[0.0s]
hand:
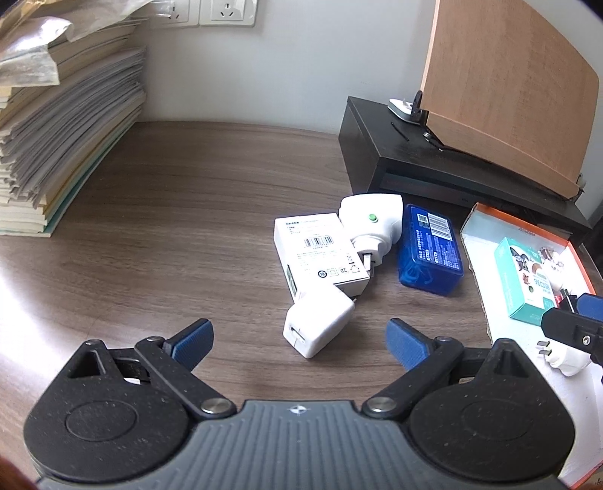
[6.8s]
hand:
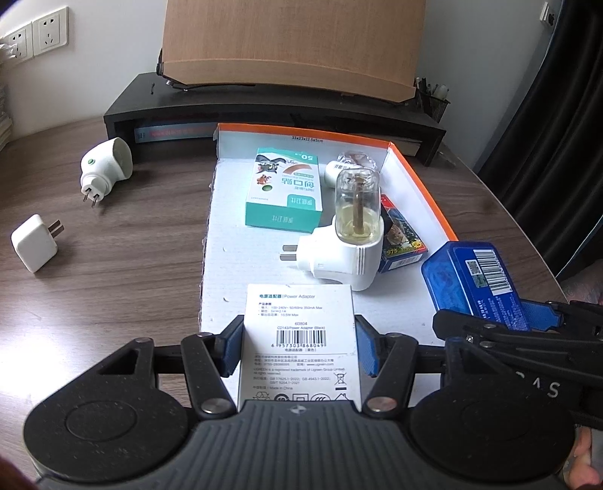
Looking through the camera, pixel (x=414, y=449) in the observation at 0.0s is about 44 mm away.
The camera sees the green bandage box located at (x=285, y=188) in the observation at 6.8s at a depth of 263 mm.
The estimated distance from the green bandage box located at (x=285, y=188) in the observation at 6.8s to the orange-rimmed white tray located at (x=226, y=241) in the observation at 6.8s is 74 mm.
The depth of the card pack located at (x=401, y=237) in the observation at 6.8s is 270 mm.
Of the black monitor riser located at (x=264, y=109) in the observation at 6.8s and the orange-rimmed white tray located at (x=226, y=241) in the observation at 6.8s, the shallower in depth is the orange-rimmed white tray.
